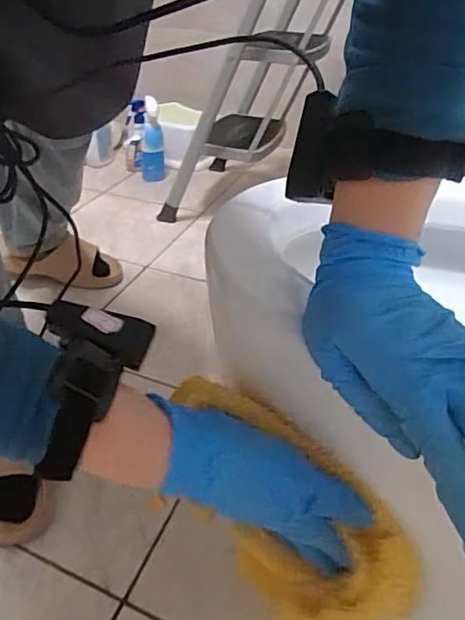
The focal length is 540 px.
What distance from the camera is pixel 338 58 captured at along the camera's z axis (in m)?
1.406

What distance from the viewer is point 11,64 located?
0.455m

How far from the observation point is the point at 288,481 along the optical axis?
32.3 centimetres

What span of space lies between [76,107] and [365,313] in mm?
396

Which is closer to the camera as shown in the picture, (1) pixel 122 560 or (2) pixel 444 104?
(2) pixel 444 104

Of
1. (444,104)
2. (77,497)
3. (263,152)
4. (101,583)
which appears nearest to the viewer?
(444,104)

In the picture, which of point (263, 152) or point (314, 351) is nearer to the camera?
point (314, 351)

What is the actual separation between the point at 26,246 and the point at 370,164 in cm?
76.8

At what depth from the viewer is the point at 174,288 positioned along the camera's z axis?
1.098 metres

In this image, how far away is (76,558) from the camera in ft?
2.014

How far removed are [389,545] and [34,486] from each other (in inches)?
18.28

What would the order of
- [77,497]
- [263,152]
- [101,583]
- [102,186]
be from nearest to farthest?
[101,583], [77,497], [263,152], [102,186]

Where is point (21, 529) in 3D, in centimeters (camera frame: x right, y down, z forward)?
(-24.1, 24.6, 62.5)

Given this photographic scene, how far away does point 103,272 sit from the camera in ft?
3.455

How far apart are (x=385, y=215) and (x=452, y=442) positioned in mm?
124

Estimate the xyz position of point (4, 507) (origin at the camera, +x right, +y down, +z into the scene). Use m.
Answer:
(-0.267, 0.227, 0.638)

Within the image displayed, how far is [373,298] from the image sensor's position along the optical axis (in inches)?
11.31

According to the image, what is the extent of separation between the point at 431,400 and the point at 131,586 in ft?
1.541

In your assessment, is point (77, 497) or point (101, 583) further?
point (77, 497)

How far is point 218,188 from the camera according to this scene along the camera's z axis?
1.548 meters

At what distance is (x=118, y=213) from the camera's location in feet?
4.296

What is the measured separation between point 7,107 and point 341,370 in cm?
38.5

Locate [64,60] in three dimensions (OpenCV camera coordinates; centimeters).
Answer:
(-16.7, -25.0, 50.0)
